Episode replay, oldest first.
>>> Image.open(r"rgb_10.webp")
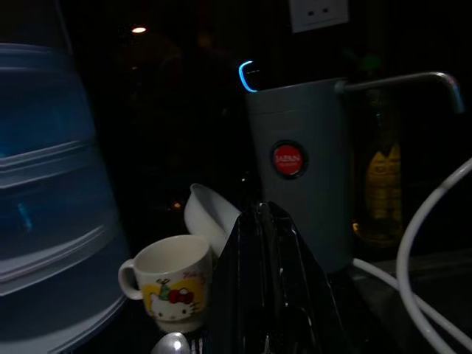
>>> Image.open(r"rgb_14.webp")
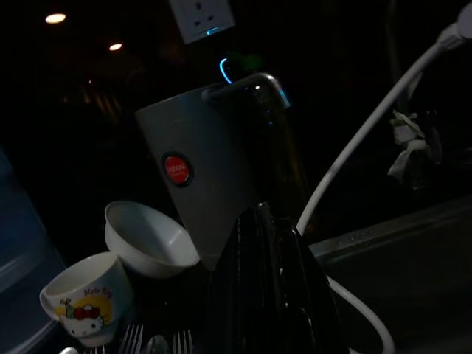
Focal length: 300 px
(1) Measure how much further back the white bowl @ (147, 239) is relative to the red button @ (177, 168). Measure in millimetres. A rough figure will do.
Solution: 110 millimeters.
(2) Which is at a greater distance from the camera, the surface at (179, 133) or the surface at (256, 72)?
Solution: The surface at (256, 72).
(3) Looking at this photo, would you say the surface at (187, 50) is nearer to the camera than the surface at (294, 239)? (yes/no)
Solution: No.
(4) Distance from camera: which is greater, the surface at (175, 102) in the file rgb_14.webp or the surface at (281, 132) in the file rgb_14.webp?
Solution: The surface at (281, 132) in the file rgb_14.webp.
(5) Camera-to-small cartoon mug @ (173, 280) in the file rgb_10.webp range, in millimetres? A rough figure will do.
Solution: 291 millimeters.
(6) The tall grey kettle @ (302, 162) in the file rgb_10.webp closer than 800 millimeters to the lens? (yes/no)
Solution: Yes.
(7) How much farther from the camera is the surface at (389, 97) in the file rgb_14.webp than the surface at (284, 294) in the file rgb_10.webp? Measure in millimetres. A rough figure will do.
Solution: 257 millimeters.
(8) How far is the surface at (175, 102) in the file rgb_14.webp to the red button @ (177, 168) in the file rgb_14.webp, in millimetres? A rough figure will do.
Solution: 78 millimeters.
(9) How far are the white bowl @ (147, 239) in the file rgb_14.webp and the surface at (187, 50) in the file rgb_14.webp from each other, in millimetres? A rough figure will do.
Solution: 296 millimeters.
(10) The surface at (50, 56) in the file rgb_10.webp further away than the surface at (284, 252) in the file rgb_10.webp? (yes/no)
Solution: Yes.
